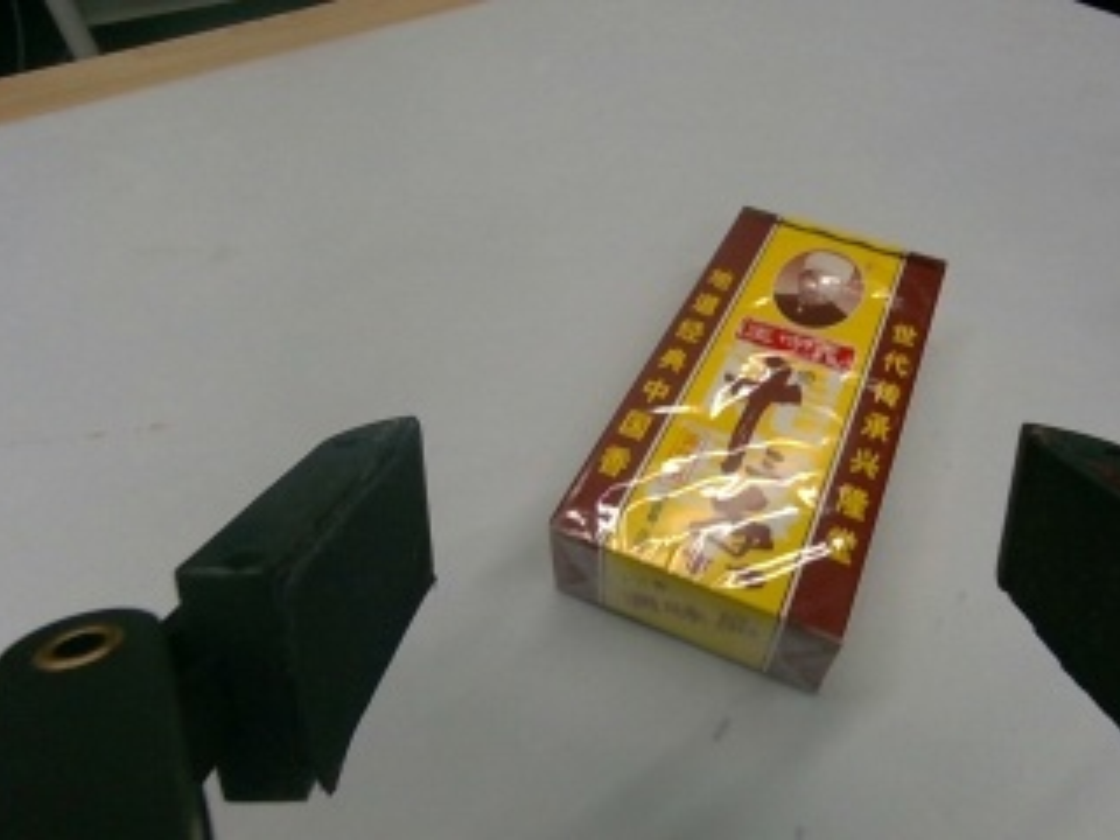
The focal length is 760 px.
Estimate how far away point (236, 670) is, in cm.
6.5
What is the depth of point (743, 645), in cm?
14.6
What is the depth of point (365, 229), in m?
0.24
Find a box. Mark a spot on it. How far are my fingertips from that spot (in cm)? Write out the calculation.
Where the fingertips would meet: at (705, 471), depth: about 11.4 cm
Box: at (715, 516), depth: about 14.8 cm
Forward = object depth - fingertip depth = 14.8 - 11.4 = 3.4 cm
Right of the fingertips: about 0.5 cm
Down from the fingertips: about 1.1 cm
Distance = sqrt(forward^2 + right^2 + down^2) = sqrt(3.4^2 + 0.5^2 + 1.1^2) = 3.6 cm
